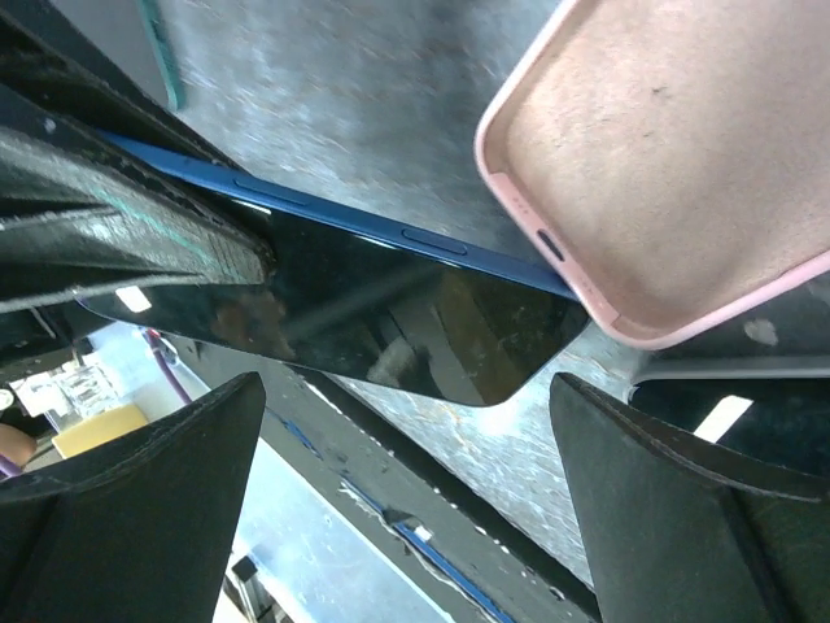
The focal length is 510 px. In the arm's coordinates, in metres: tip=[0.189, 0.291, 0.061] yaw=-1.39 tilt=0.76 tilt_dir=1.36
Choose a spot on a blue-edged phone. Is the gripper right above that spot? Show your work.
Blue-edged phone: pixel (243, 187)
Going straight down, the gripper lands at: (420, 372)
Offset right in the picture: about -0.030 m
Offset up in the picture: about 0.058 m
Picture right, in the arm's axes = (cos(yaw), sin(yaw)) = (cos(-1.39), sin(-1.39)) = (0.180, -0.984)
Picture up, in the arm's axes = (-sin(yaw), cos(yaw)) = (0.984, 0.180)
Move = offset right * picture right + offset up * picture up = -0.030 * (0.180, -0.984) + 0.058 * (0.984, 0.180) = (0.052, 0.040) m
Goal = tip + move = (0.189, 0.291) + (0.052, 0.040) = (0.241, 0.331) m
Length of the move = sqrt(0.052^2 + 0.040^2) = 0.066 m
Lined up (within 0.02 m)? 0.066 >= 0.02, so no
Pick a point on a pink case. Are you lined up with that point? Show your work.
Pink case: pixel (655, 135)
Going straight down, the gripper lands at: (420, 372)
Offset right in the picture: about 0.040 m
Offset up in the picture: about 0.069 m
Picture right, in the arm's axes = (cos(yaw), sin(yaw)) = (cos(-1.39), sin(-1.39)) = (0.180, -0.984)
Picture up, in the arm's axes = (-sin(yaw), cos(yaw)) = (0.984, 0.180)
Move = offset right * picture right + offset up * picture up = 0.040 * (0.180, -0.984) + 0.069 * (0.984, 0.180) = (0.075, -0.027) m
Goal = tip + move = (0.189, 0.291) + (0.075, -0.027) = (0.264, 0.264) m
Length of the move = sqrt(0.075^2 + (-0.027)^2) = 0.080 m
Lined up (within 0.02 m)? 0.080 >= 0.02, so no
